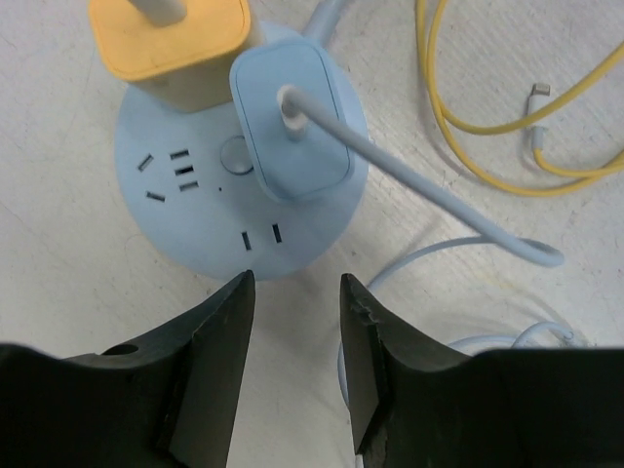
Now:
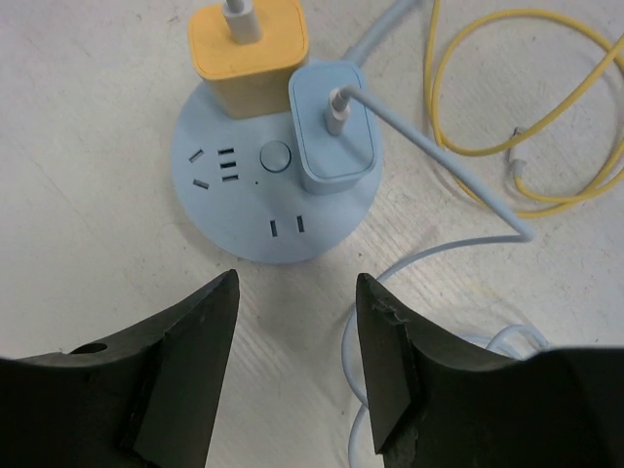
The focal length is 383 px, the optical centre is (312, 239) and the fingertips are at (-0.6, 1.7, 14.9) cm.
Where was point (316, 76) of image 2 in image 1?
[262, 65]
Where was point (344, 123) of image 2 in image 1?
[304, 129]
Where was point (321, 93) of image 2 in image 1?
[272, 88]
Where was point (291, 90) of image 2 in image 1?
[233, 86]
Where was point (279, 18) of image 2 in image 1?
out of view
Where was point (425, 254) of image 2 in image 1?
[428, 251]
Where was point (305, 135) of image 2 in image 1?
[259, 145]
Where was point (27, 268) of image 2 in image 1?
out of view
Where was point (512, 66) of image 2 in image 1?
[528, 4]
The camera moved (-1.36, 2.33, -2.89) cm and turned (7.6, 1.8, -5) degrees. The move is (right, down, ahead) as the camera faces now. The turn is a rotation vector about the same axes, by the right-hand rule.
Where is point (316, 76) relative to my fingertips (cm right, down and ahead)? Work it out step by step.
Same point in image 1: (262, 65)
Lens distortion: small
Corrected for the turn = (262, 65) rotated by (-7.6, -1.8, 5) degrees = (265, 119)
Disparity in x = 265 - 316 = -51 px
Pixels from centre = 265 - 312 = -47 px
Depth = (focal length * move right - pixels from centre * move ahead) / disparity = (383 * (-1.36) - (-47) * (-2.89)) / (-51) = (-520.88 - 135.83) / (-51) = -656.71 / (-51) = 12.9 cm
Right of the camera = (x - centre x) * depth / focal length = (316 - 312) * 12.9 / 383 = 0.1 cm
Down from the camera = (y - centre y) * depth / focal length = (76 - 239) * 12.9 / 383 = -5.5 cm
Offset = (right, down, depth) - fingertips = (0.1, -5.5, 12.9) - (-0.6, 1.7, 14.9) = (0.7, -7.2, -2.0) cm
Between the fingers? no
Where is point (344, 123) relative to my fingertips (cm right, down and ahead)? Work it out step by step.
Same point in image 1: (304, 129)
Lens distortion: small
Corrected for the turn = (304, 129) rotated by (-7.6, -1.8, 5) degrees = (300, 181)
Disparity in y = 181 - 123 = 58 px
Pixels from centre = 181 - 239 = -58 px
Depth = (focal length * move down - pixels from centre * move ahead) / disparity = (383 * 2.33 - (-58) * (-2.89)) / 58 = (892.39 - 167.62) / 58 = 724.77 / 58 = 12.5 cm
Right of the camera = (x - centre x) * depth / focal length = (344 - 312) * 12.5 / 383 = 1.0 cm
Down from the camera = (y - centre y) * depth / focal length = (123 - 239) * 12.5 / 383 = -3.8 cm
Offset = (right, down, depth) - fingertips = (1.0, -3.8, 12.5) - (-0.6, 1.7, 14.9) = (1.6, -5.5, -2.4) cm
Between the fingers? no
